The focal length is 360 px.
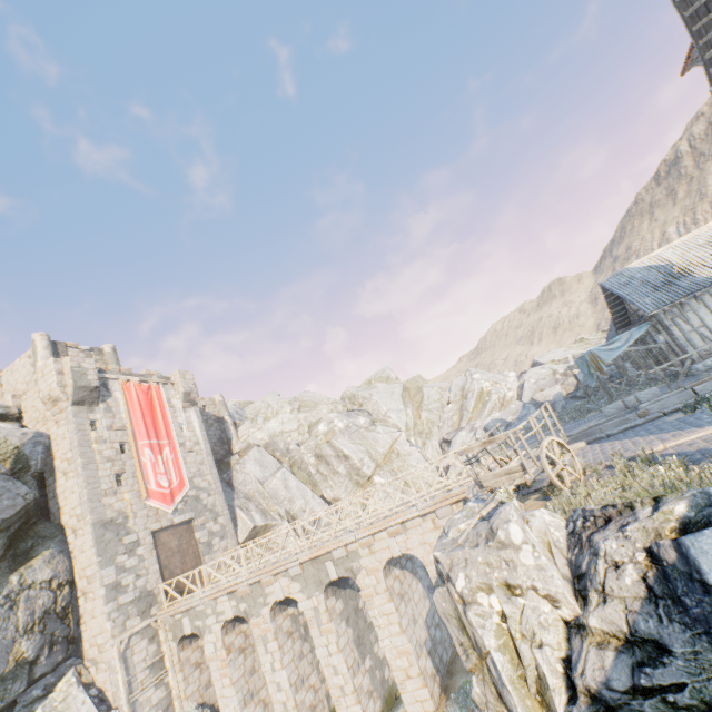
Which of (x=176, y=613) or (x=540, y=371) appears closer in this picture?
(x=176, y=613)

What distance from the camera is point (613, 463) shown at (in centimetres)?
730

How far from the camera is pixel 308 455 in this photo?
34562 mm

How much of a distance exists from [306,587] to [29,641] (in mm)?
11459

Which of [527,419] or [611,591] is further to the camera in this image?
[527,419]

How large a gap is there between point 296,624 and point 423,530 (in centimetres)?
886

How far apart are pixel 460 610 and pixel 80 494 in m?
20.6

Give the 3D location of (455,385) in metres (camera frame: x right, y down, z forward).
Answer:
(10.51, 3.11, 37.56)

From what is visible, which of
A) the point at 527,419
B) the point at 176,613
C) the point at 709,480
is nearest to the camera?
the point at 709,480

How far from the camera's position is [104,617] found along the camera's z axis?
54.4 feet

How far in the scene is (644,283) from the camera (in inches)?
749

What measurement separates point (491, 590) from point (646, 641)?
2.04 metres

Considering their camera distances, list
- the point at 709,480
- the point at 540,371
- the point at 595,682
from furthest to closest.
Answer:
the point at 540,371 > the point at 709,480 > the point at 595,682

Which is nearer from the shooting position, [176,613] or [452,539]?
[452,539]

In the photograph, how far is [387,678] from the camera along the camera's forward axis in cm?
1648

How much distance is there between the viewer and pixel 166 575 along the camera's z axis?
19.9 meters

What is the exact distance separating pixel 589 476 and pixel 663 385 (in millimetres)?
14172

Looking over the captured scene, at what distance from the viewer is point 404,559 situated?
56.1 ft

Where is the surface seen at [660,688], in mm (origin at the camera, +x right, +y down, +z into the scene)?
(2886, 3150, 3377)

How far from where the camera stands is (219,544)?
930 inches

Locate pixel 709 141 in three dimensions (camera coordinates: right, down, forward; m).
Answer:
(76.58, -46.43, 77.19)

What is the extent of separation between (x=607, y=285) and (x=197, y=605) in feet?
91.2

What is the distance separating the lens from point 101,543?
17781mm
